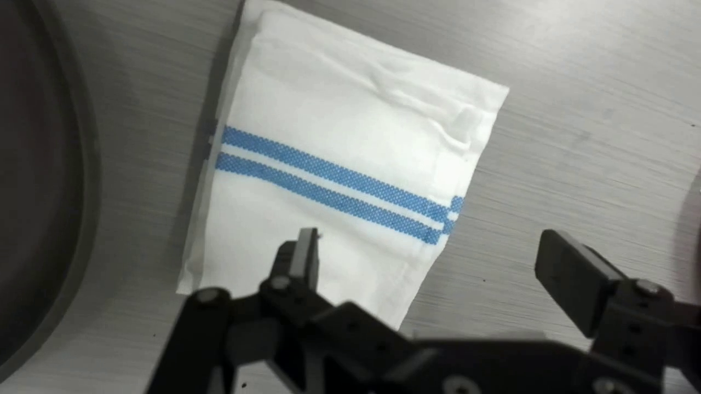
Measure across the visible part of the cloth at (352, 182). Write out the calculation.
Real span ≈ 15.3 cm
Endpoints: (213, 143), (459, 212)
Span in the image = sqrt((459 - 213)^2 + (212 - 143)^2) = 255 px
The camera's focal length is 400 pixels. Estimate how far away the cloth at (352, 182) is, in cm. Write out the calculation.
Distance from the camera = focal length * real span / span in the image = 400 * 15.3 / 255 = 24.0 cm
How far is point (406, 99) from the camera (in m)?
0.23
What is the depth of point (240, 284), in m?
0.25
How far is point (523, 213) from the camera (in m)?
0.28
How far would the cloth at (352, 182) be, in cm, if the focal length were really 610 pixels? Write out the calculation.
Distance from the camera = focal length * real span / span in the image = 610 * 15.3 / 255 = 36.6 cm
